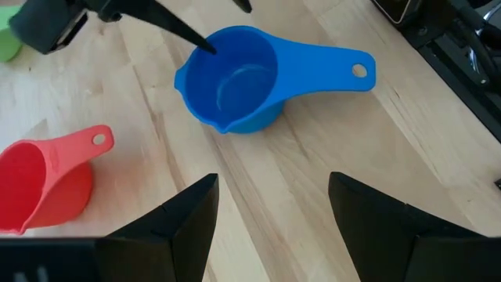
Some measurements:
Input: Would you say the orange measuring cup seen at [48, 186] sits to the left of the gripper? Answer yes or no.
Output: yes
Input: The orange measuring cup seen at [48, 186] is the destination. Which way should the bright blue cup seen at [237, 84] be pushed: left or right?
Output: left
Input: which way does the bright blue cup seen at [237, 84] move in the image to get to the orange measuring cup seen at [48, 186], up or down?
Output: down
